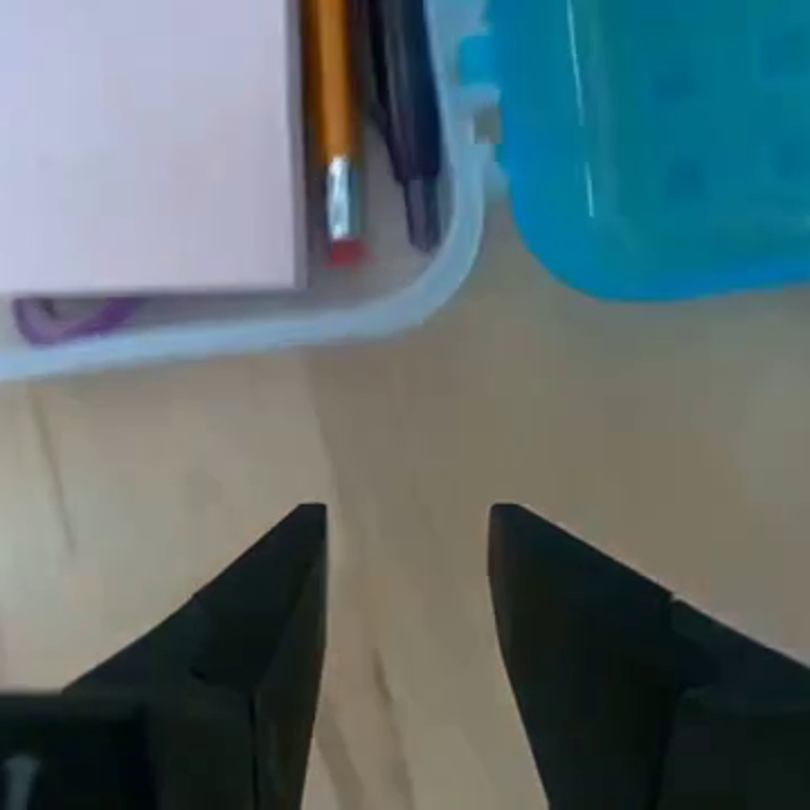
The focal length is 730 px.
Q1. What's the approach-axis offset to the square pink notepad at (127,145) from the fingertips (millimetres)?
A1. 51mm

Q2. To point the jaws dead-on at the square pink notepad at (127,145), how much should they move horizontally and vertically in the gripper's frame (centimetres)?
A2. Left 5.2cm, up 5.3cm

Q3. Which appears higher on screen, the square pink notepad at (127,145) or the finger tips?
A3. The square pink notepad at (127,145)

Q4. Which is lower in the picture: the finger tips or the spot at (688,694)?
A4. The spot at (688,694)

